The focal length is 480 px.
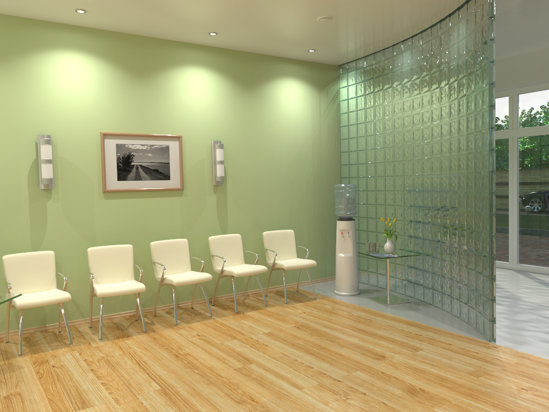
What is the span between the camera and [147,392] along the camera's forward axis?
140 inches

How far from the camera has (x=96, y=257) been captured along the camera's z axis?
208 inches

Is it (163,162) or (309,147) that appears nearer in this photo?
(163,162)

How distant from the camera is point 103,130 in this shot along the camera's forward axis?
216 inches

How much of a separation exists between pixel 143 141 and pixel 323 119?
9.35ft

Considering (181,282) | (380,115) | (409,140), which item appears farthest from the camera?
(380,115)

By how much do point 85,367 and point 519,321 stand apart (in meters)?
4.38

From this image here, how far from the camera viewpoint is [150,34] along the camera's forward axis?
5682mm

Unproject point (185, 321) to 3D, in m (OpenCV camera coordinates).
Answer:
(-1.01, 1.31, 5.39)

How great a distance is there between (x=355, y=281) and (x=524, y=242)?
131 inches

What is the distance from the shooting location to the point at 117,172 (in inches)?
220

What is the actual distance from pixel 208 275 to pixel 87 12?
3096 mm

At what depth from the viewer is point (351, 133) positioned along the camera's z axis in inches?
286

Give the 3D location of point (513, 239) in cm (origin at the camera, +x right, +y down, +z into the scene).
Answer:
(399, 56, 795)

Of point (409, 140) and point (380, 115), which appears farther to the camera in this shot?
point (380, 115)

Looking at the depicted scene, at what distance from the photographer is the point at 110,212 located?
556 centimetres

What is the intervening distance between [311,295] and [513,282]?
9.95ft

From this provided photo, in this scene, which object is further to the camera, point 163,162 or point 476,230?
point 163,162

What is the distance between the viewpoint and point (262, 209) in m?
6.73

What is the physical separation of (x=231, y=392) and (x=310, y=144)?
4402 millimetres

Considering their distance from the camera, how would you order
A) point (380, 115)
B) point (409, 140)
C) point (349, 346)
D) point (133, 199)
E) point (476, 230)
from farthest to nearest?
point (380, 115) → point (409, 140) → point (133, 199) → point (476, 230) → point (349, 346)

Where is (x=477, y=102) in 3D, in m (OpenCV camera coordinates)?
(2.00, -1.02, 4.68)

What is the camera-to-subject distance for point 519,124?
779cm
